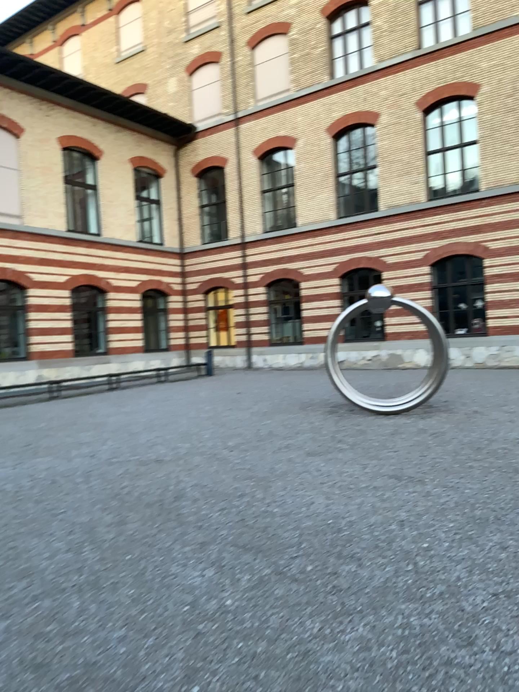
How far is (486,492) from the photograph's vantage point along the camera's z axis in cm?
476

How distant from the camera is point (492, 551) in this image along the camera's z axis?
3662 millimetres

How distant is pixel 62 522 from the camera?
15.6 ft

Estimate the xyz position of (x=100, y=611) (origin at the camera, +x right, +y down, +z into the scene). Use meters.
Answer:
(-0.88, 1.52, 3.21)

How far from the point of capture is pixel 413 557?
12.1 feet

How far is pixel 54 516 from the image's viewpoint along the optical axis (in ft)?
16.0

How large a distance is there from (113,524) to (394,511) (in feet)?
7.36

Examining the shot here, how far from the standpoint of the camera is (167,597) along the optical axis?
333 centimetres

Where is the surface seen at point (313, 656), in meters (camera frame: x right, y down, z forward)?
(0.26, 1.48, 2.68)

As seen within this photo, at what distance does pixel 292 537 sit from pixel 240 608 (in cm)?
106

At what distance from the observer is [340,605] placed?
3.14 meters

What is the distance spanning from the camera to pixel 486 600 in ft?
10.1

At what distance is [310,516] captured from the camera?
4586 millimetres

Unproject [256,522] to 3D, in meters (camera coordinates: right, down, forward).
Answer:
(-0.01, 1.44, 4.53)
